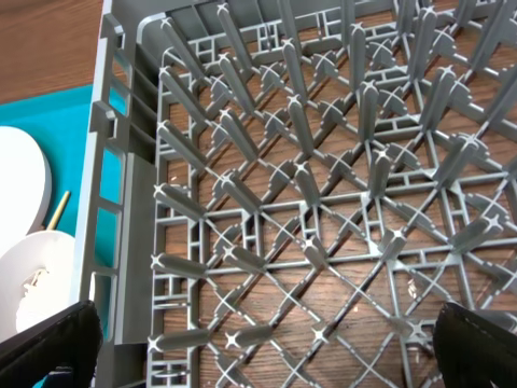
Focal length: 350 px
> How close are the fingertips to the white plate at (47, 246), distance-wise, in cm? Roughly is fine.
32cm
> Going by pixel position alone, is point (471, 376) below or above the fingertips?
below
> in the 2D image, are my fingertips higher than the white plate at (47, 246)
no
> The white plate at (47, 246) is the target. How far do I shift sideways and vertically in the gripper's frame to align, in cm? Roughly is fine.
21cm to the left, 11cm down
